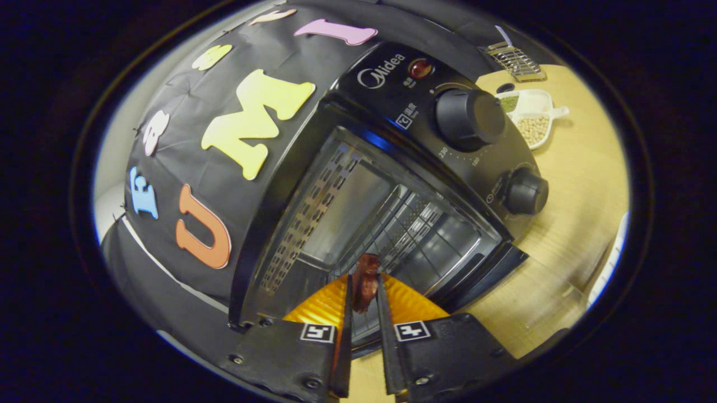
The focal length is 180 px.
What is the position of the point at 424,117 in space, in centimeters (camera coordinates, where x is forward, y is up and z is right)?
(6.7, 4.4, 2.7)

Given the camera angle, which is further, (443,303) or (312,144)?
(443,303)

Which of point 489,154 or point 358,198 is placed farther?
point 358,198

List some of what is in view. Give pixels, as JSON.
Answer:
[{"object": "food", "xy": [365, 280]}, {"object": "open toaster oven", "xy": [392, 184]}]

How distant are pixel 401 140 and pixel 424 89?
31 mm

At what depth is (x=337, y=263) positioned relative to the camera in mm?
354

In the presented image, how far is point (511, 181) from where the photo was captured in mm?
84

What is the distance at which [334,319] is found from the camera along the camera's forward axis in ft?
0.227

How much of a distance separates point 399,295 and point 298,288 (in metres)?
0.229

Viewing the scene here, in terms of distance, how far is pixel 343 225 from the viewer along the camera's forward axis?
36.0 centimetres

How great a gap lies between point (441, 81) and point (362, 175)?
10.99 inches

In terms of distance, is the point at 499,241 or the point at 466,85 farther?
the point at 499,241

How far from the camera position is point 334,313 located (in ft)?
0.249

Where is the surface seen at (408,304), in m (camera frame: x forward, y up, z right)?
(0.085, -0.065, 0.025)

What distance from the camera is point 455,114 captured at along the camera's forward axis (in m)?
0.061

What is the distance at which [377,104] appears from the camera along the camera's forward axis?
6.3 cm

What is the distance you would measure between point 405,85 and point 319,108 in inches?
1.56

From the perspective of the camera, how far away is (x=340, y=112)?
69 mm
